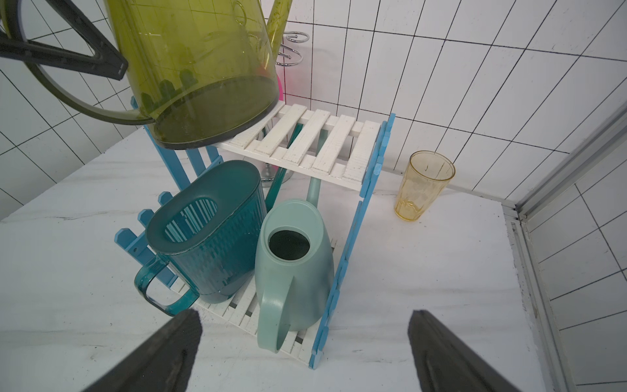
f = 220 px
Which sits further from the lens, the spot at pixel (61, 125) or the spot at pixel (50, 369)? spot at pixel (61, 125)
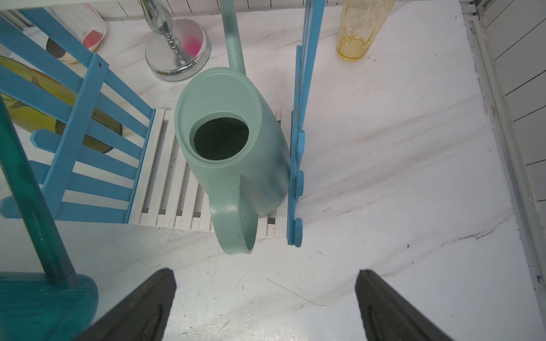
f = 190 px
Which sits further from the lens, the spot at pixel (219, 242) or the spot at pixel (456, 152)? spot at pixel (456, 152)
